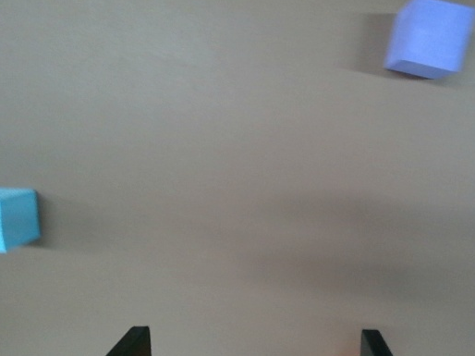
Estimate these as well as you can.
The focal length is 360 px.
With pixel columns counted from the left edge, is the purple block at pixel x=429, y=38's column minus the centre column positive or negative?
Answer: positive
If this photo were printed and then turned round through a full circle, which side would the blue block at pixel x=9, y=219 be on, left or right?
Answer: left
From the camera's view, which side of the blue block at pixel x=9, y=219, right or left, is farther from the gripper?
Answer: left
